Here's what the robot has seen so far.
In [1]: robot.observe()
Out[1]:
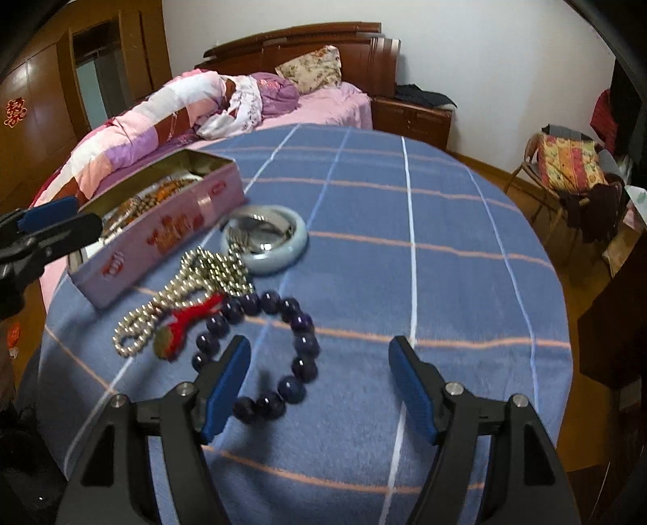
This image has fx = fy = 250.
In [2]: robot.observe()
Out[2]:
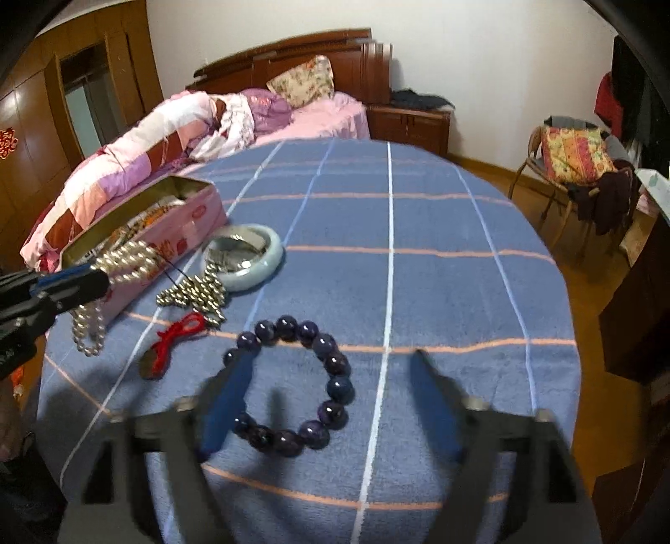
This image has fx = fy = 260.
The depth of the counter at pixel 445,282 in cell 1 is 16.6 cm.
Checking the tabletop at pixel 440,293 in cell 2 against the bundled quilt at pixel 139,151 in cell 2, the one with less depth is the tabletop.
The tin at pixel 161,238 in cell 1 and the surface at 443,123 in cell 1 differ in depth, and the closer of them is the tin at pixel 161,238 in cell 1.
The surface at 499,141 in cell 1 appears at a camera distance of 132.3 cm.
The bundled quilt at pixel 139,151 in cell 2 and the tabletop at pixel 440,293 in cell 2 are 109.1 cm apart.
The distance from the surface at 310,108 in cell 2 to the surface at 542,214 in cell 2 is 162.3 cm.
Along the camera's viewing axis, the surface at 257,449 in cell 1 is 10.4 cm out.
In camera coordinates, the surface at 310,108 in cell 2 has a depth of 132.1 cm.
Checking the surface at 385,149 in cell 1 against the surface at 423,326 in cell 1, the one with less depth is the surface at 423,326 in cell 1.
